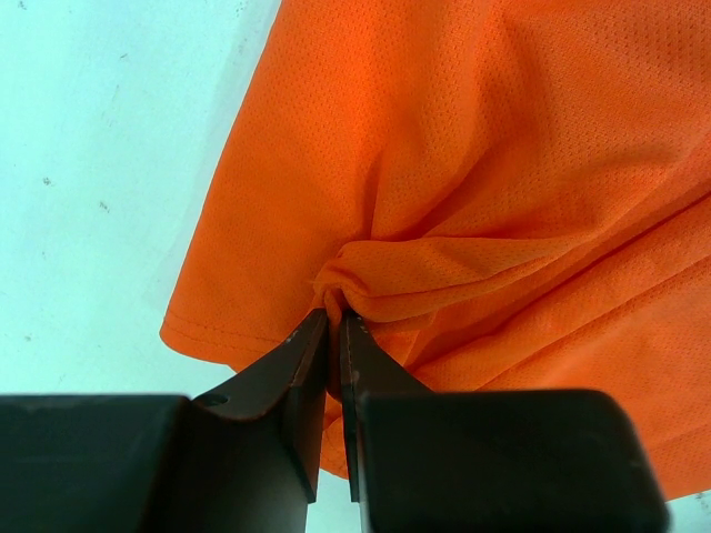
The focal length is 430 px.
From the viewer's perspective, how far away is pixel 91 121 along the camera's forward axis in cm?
14.7

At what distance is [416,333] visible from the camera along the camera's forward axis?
150mm

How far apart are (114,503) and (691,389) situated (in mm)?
179

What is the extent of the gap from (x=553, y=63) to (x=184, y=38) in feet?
0.34

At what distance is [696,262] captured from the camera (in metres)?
0.12

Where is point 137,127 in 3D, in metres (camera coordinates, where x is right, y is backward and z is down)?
(-0.071, -0.145, -0.049)

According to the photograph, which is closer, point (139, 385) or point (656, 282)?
point (656, 282)

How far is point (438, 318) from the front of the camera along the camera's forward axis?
0.15 meters

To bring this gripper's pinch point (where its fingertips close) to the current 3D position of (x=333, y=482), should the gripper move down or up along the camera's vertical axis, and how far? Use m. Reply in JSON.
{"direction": "down", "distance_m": 0.092}

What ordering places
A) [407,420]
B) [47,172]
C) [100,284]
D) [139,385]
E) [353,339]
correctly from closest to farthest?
1. [407,420]
2. [353,339]
3. [47,172]
4. [100,284]
5. [139,385]

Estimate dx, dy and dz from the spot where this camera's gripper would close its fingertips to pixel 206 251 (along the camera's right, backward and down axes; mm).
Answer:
(-46, -7, -24)

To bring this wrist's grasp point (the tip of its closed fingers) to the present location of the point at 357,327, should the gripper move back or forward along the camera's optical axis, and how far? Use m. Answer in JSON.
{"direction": "back", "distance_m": 0.027}

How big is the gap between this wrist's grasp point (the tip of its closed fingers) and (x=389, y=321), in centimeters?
1.9

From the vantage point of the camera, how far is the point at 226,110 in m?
0.14

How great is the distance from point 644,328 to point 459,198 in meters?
0.07

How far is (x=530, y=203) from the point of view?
121mm

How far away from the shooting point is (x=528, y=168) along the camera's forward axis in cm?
11.7

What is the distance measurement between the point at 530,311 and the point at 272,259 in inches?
3.46

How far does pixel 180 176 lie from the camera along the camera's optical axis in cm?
15.1

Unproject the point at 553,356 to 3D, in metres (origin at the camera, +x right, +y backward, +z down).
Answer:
(0.070, -0.146, 0.029)

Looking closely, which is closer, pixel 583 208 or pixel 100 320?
pixel 583 208

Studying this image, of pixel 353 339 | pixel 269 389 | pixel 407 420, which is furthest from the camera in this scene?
pixel 353 339

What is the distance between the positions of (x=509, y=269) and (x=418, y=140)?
1.83 inches

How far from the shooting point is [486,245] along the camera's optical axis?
4.87 inches

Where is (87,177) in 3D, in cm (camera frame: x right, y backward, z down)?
(-9.7, -15.9, -3.6)

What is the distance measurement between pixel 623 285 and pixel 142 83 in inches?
6.37

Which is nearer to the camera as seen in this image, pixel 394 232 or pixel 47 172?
pixel 394 232
